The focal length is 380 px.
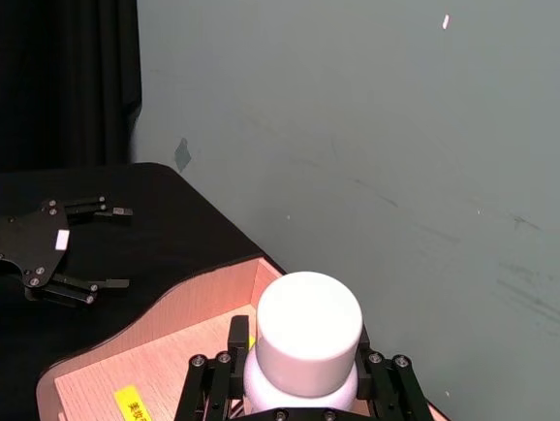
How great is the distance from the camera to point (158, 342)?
30.9 centimetres

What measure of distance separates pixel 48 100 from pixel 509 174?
2.935 ft

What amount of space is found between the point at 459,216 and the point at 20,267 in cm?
38.4

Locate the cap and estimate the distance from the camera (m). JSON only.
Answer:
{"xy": [309, 330], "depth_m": 0.118}

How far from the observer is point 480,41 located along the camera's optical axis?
32.7cm

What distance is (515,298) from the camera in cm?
34.5

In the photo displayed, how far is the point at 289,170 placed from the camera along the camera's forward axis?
54.8cm

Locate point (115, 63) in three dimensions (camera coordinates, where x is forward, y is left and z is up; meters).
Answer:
(0.839, 0.365, 0.326)

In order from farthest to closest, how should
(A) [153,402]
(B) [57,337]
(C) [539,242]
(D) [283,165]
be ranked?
(D) [283,165], (B) [57,337], (C) [539,242], (A) [153,402]

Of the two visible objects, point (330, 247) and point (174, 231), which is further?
point (174, 231)

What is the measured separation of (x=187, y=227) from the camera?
2.075 feet

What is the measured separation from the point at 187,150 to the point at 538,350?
25.47 inches

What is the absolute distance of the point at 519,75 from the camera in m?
0.31

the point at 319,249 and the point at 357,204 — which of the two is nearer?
the point at 357,204

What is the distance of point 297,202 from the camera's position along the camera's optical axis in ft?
1.79

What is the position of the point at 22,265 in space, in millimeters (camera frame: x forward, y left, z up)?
(293, 199, -42)

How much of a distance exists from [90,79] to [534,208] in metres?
0.86

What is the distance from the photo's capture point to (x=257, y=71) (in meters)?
0.56
